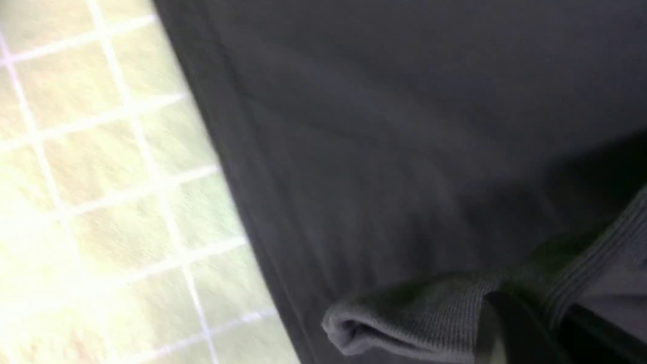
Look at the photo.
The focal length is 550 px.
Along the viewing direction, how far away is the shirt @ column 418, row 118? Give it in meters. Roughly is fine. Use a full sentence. The shirt @ column 418, row 118 appears at a camera distance of 0.28 m.
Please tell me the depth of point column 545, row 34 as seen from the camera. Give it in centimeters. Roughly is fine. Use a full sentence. Point column 545, row 34 has a depth from the camera of 29 cm.
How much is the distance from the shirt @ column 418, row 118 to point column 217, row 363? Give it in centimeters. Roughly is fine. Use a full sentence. A string stretched from the shirt @ column 418, row 118 to point column 217, row 363 would measure 16 cm.
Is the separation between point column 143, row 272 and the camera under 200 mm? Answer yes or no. No.
